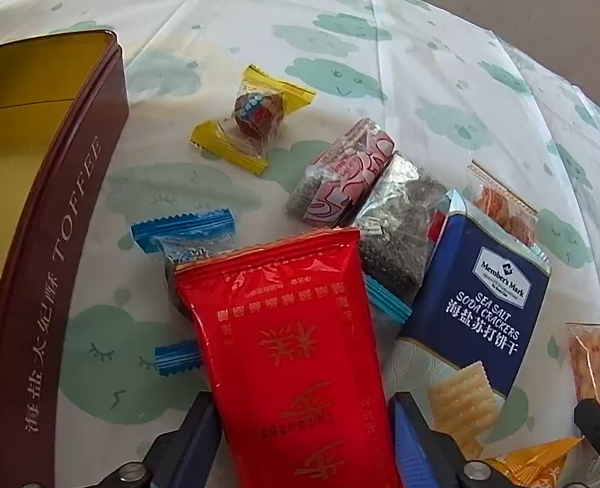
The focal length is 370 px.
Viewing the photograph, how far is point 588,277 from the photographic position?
0.685 feet

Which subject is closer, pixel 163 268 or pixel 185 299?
pixel 185 299

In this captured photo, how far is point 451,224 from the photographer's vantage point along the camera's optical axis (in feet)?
0.473

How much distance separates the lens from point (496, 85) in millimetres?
308

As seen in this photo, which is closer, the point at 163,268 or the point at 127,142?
the point at 163,268

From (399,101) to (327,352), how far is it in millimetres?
201

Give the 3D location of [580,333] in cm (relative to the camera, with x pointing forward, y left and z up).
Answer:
(16.2, -16.2, -4.4)

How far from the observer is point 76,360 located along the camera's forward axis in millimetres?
118

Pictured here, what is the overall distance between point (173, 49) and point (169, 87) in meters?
0.048

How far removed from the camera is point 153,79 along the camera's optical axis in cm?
20.0

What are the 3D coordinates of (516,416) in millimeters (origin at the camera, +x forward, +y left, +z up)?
(145, -109, -81)

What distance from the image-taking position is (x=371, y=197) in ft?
0.501

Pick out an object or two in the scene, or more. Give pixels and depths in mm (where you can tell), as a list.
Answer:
- open gold-lined toffee tin (50, 283): 110 mm
- blue cracker pack (480, 312): 130 mm
- orange packet (528, 467): 106 mm
- red snack packet (296, 354): 99 mm
- yellow-wrapped candy (254, 116): 170 mm
- clear packet (596, 371)

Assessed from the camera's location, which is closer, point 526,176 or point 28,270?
point 28,270

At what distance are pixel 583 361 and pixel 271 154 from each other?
20.7cm

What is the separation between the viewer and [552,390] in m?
0.157

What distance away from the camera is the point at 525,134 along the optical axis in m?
0.274

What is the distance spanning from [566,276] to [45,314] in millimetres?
286
